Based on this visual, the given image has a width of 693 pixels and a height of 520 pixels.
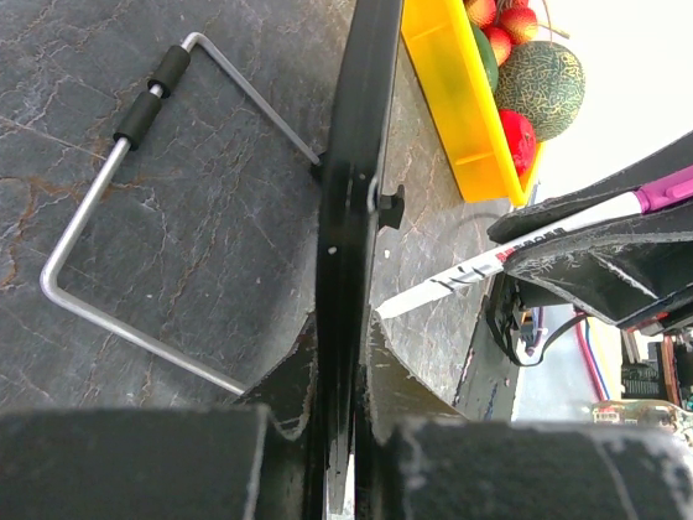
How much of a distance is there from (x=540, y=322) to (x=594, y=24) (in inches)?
16.28

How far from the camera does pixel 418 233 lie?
0.414 m

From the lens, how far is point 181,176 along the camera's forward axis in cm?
22.1

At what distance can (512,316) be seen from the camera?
555 mm

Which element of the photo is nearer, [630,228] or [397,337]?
[630,228]

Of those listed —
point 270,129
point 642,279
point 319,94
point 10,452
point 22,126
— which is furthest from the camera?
point 319,94

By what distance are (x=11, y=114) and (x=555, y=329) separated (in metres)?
0.704

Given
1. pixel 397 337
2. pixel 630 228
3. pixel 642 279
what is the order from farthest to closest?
1. pixel 397 337
2. pixel 642 279
3. pixel 630 228

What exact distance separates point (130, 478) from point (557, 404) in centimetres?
75.3

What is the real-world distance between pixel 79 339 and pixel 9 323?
23 millimetres

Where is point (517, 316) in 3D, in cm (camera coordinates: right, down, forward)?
(20.0, 6.6, 56.6)

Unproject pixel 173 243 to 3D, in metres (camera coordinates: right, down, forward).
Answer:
(-0.076, -0.007, 0.213)

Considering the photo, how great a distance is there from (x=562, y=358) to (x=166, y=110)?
0.728m

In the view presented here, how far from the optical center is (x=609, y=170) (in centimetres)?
80.1

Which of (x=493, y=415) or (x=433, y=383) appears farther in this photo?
(x=493, y=415)

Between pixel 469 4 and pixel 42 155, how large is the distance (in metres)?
0.434

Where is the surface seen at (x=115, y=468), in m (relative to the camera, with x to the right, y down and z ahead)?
(-0.018, 0.016, 0.037)

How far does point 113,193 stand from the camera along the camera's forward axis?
0.193m

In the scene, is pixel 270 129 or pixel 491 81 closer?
pixel 270 129

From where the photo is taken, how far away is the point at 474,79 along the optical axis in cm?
42.6

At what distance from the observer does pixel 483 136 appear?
456 mm

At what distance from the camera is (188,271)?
0.217 m

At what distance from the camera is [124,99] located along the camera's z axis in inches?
8.01
